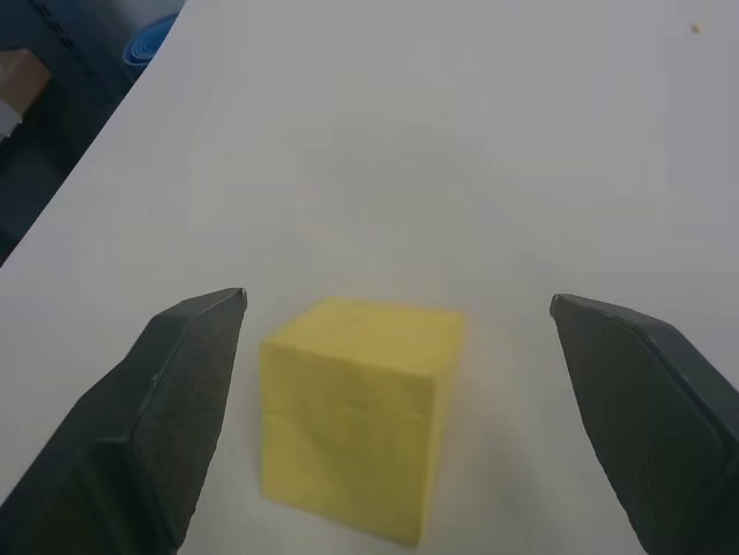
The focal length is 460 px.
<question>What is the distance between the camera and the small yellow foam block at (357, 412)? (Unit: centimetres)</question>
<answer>10.4</answer>
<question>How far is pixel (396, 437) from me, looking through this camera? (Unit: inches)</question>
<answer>4.0</answer>
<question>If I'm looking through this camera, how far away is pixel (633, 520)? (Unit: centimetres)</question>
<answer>7.1</answer>
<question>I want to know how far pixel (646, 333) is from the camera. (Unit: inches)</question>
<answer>2.8</answer>
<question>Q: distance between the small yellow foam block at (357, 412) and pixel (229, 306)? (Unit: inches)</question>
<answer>1.5</answer>
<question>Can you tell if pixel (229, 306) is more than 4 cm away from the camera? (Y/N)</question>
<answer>Y.</answer>
